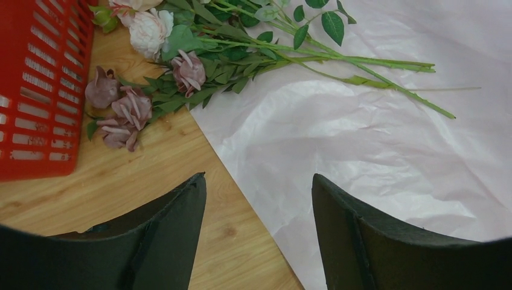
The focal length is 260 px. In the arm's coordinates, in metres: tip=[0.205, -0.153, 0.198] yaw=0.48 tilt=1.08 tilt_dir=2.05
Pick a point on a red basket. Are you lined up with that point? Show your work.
Red basket: at (47, 27)
Where the gripper would land, going straight down: (257, 189)
Gap right in the picture ≈ -0.221 m
Gap up in the picture ≈ 0.160 m
Picture right, in the arm's axes = (cos(yaw), sin(yaw)) = (cos(0.48), sin(0.48)) = (0.887, 0.462)
Picture up, in the arm's axes = (-sin(yaw), cos(yaw)) = (-0.462, 0.887)
Move = gap right * picture right + gap up * picture up = -0.221 * (0.887, 0.462) + 0.160 * (-0.462, 0.887) = (-0.270, 0.040) m
Target = tip + move = (0.205, -0.153) + (-0.270, 0.040) = (-0.065, -0.113) m
Length of the move = sqrt((-0.270)^2 + 0.040^2) = 0.273 m
Lined up (within 0.02 m)? 0.273 >= 0.02, so no
